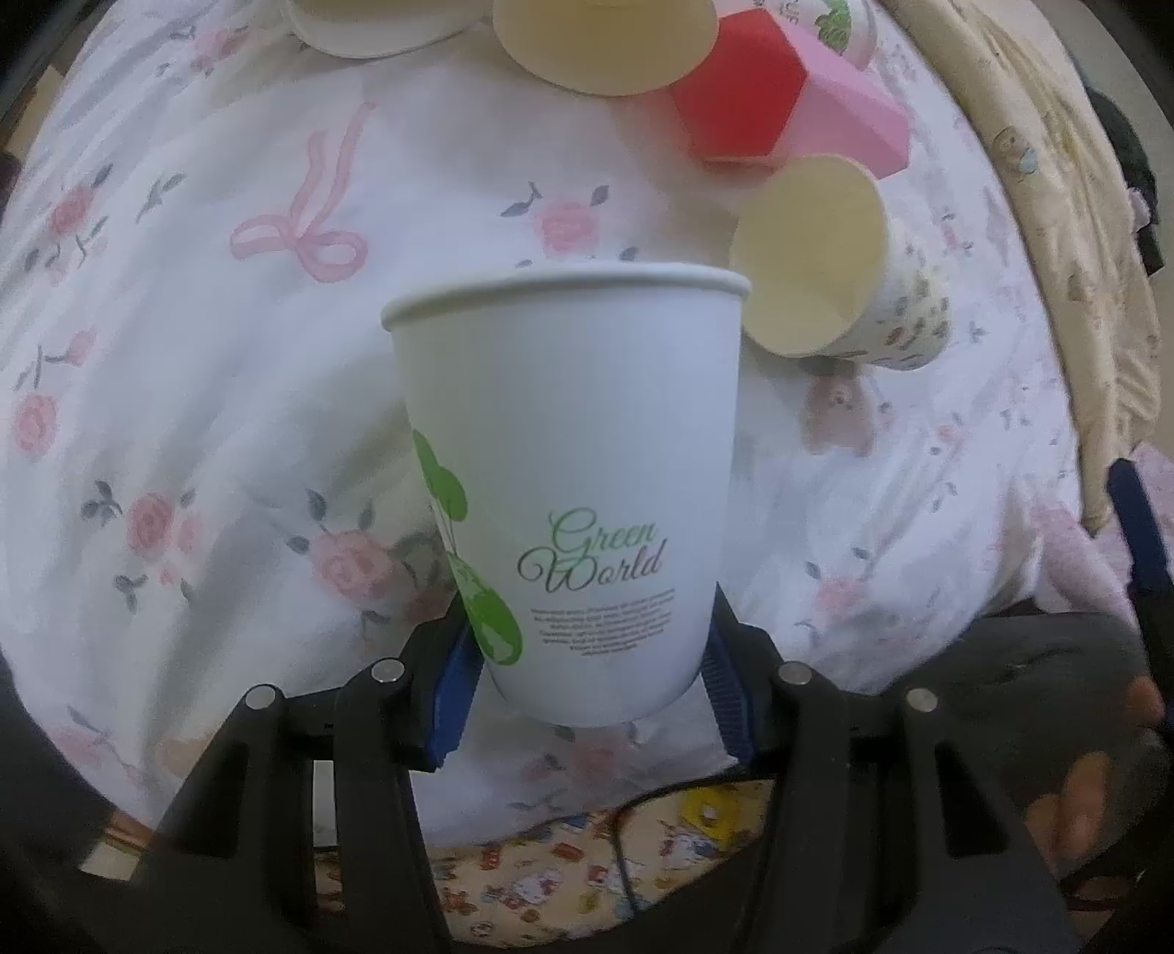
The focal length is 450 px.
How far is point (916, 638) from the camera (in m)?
0.184
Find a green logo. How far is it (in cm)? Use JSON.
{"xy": [495, 627], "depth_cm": 8.1}
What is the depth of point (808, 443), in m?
0.158
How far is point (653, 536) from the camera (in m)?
0.070
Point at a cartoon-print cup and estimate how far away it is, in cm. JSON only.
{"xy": [572, 398], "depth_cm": 5.9}
